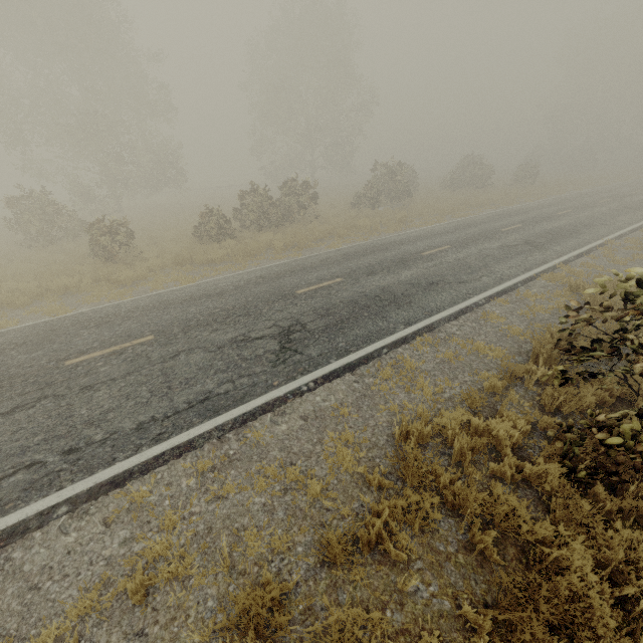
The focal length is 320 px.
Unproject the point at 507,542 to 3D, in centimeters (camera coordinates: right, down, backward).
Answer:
(213, 252, -367)

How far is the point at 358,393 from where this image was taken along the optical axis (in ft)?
19.6

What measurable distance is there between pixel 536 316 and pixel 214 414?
7993 mm

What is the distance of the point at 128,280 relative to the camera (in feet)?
40.8

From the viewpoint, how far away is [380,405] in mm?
5574

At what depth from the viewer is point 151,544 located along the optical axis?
3.61 meters

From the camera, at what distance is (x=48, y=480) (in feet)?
14.5

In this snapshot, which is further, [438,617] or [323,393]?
[323,393]

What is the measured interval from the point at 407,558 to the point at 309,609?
1.10 meters

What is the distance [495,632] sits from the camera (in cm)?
304

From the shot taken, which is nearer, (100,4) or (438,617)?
(438,617)

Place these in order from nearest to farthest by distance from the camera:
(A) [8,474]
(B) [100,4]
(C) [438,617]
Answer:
1. (C) [438,617]
2. (A) [8,474]
3. (B) [100,4]

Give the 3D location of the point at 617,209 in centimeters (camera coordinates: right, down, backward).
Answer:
(1736, -657, -1886)

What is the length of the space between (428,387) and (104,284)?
39.6 feet

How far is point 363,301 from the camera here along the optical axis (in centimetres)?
902

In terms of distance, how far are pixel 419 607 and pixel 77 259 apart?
707 inches

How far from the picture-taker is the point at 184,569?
3484 millimetres

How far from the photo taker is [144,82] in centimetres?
2742

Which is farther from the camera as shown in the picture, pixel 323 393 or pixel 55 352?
pixel 55 352

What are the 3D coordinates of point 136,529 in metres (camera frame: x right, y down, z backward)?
(-2.27, 2.55, -3.93)

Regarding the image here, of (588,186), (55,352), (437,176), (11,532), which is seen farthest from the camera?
(437,176)

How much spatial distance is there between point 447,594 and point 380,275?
870 centimetres
